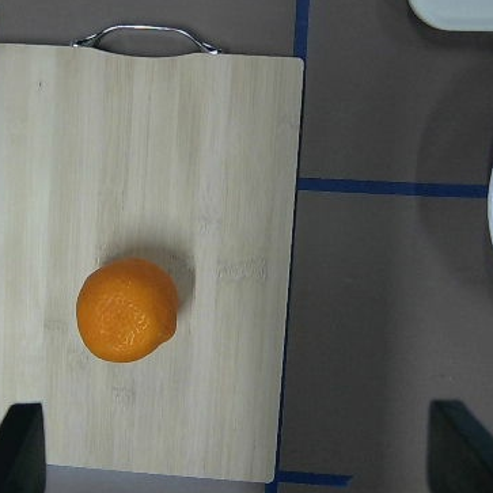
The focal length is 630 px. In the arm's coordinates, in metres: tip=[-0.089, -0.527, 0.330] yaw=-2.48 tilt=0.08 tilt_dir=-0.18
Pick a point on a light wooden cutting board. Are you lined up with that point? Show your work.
Light wooden cutting board: at (158, 159)
Going straight down, the gripper lands at: (225, 244)
Offset right in the image ≈ -0.049 m
Offset up in the image ≈ 0.067 m
Image right, in the arm's axes = (cos(yaw), sin(yaw)) = (cos(-2.48), sin(-2.48)) = (-0.789, -0.614)
Image up, in the arm's axes = (-sin(yaw), cos(yaw)) = (0.614, -0.789)
Move = offset right × image right + offset up × image up = -0.049 × (-0.789, -0.614) + 0.067 × (0.614, -0.789) = (0.080, -0.023) m
Target = tip + move = (-0.089, -0.527) + (0.080, -0.023) = (-0.009, -0.550) m
Length of the move = √(0.080² + (-0.023)²) = 0.083 m
Lined up (within 0.02 m)? 0.083 ≥ 0.02, so no
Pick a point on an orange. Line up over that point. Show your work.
Orange: at (128, 299)
Going straight down, the gripper lands at: (225, 244)
Offset right in the image ≈ -0.064 m
Offset up in the image ≈ -0.026 m
Image right, in the arm's axes = (cos(yaw), sin(yaw)) = (cos(-2.48), sin(-2.48)) = (-0.789, -0.614)
Image up, in the arm's axes = (-sin(yaw), cos(yaw)) = (0.614, -0.789)
Move = offset right × image right + offset up × image up = -0.064 × (-0.789, -0.614) + (-0.026) × (0.614, -0.789) = (0.035, 0.060) m
Target = tip + move = (-0.089, -0.527) + (0.035, 0.060) = (-0.054, -0.467) m
Length of the move = √(0.035² + 0.060²) = 0.069 m
Already lined up (within 0.02 m)? 0.069 ≥ 0.02, so no
